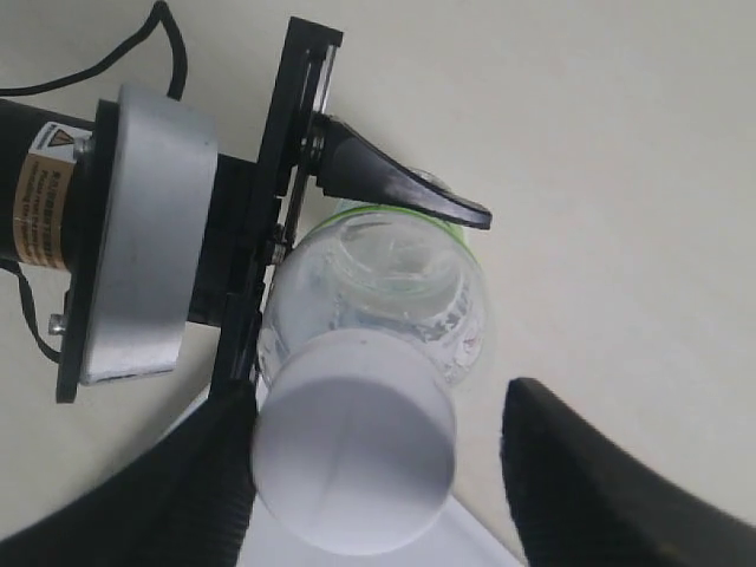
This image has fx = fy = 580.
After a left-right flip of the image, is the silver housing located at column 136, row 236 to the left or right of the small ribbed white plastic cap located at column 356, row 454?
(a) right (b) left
a
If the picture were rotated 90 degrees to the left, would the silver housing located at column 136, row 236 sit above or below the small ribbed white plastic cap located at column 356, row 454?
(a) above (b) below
b
